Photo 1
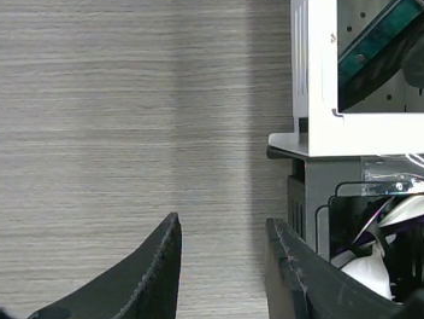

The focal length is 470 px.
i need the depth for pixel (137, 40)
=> About 12.6 in.
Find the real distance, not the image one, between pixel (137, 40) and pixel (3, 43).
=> Around 3.5 in.
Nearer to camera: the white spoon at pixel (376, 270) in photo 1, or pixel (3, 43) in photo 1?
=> The white spoon at pixel (376, 270) in photo 1 is nearer.
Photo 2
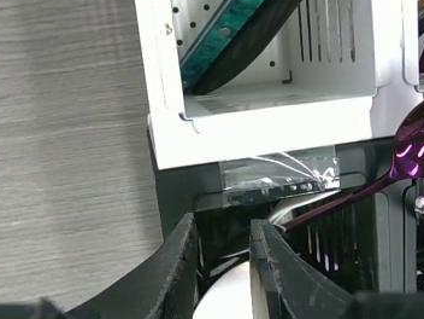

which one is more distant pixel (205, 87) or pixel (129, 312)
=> Pixel (205, 87) is deeper.
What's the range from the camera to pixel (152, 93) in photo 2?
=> Roughly 6.5 in.
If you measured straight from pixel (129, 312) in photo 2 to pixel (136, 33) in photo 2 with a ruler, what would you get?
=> It comes to 9.1 in.
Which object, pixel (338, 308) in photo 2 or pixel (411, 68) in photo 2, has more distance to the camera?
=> Pixel (411, 68) in photo 2, it's more distant.
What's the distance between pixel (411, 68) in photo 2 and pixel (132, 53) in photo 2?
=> Just about 6.6 in.
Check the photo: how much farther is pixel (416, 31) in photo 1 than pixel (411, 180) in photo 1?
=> Estimated 1.3 in.
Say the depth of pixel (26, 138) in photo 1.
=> The camera is 12.7 in from pixel (26, 138) in photo 1.
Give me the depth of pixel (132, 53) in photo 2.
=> Its depth is about 11.3 in.
